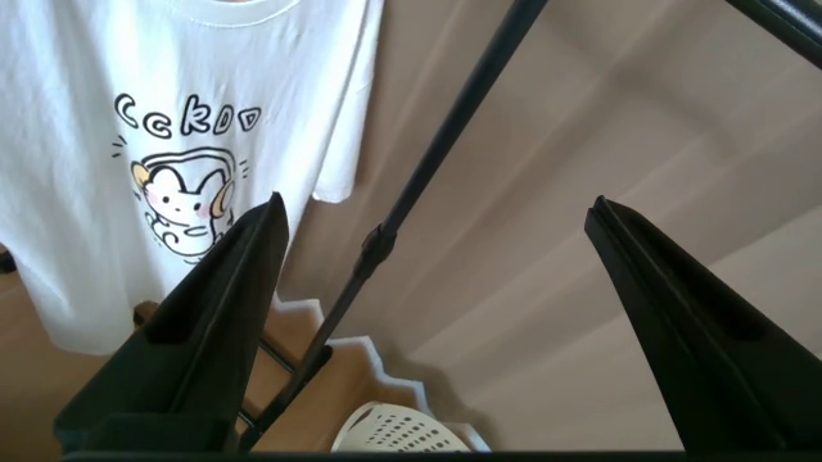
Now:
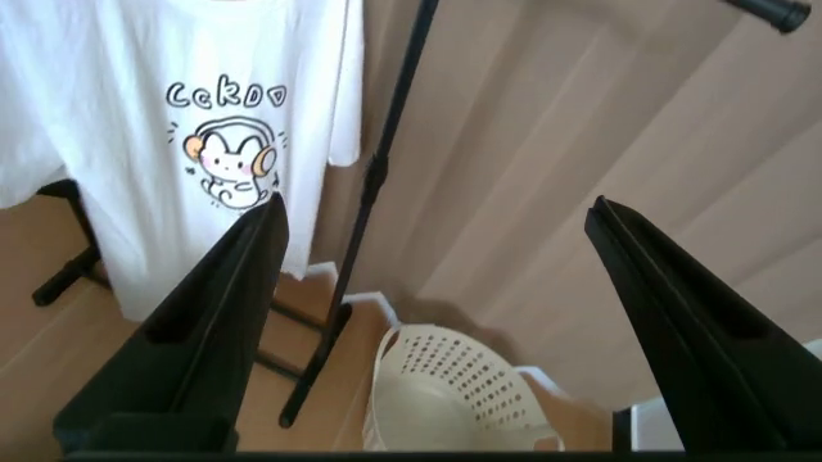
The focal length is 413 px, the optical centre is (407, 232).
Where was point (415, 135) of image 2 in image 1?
[440, 192]
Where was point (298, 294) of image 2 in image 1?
[275, 323]
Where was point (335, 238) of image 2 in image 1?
[332, 273]
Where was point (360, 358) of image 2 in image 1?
[328, 410]
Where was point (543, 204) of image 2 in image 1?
[571, 303]
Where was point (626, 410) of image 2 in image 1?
out of view
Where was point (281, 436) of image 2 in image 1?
out of view
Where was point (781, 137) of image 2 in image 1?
out of view
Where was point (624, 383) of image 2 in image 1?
out of view
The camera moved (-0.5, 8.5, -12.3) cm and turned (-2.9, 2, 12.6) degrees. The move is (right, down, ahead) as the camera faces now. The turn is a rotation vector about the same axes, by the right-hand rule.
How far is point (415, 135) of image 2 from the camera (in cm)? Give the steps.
Same point in image 1: (440, 192)
Lens distortion: small
Corrected for the turn = (440, 192) rotated by (2.9, -2, -12.6) degrees = (414, 166)
Disparity in y = 166 - 135 = 31 px
Pixels from centre = 166 - 232 = -66 px
Depth = (focal length * move down - pixels from centre * move ahead) / disparity = (413 * 8.5 - (-66) * (-12.3)) / 31 = (3510.5 - 811.8) / 31 = 2698.7 / 31 = 87.1 cm
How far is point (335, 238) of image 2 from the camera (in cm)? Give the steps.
Same point in image 1: (332, 273)
Lens distortion: small
Corrected for the turn = (332, 273) rotated by (2.9, -2, -12.6) degrees = (326, 269)
Disparity in y = 269 - 238 = 31 px
Pixels from centre = 269 - 232 = 37 px
Depth = (focal length * move down - pixels from centre * move ahead) / disparity = (413 * 8.5 - 37 * (-12.3)) / 31 = (3510.5 - (-455.1)) / 31 = 3965.6 / 31 = 127.9 cm
